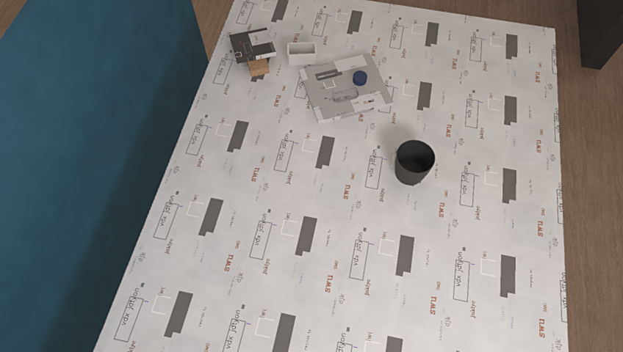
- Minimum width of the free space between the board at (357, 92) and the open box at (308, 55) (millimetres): 15
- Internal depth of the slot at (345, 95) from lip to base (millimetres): 8
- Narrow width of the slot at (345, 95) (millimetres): 29
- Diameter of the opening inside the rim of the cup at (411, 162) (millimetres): 76
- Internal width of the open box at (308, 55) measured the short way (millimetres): 32
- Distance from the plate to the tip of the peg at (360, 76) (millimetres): 16
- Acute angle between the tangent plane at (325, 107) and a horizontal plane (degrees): 0
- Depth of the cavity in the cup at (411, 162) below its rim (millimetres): 68
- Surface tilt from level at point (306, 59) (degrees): 89
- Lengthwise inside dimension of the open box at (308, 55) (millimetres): 61
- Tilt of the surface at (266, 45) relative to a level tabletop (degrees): 13
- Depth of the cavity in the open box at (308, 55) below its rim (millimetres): 30
